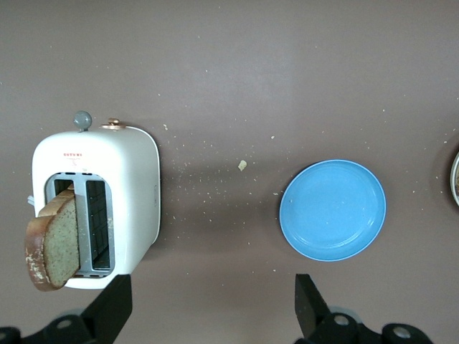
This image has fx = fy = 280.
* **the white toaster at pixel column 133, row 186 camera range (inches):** 15.1
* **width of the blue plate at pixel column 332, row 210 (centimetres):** 19.9
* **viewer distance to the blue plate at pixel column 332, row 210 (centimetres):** 53.2
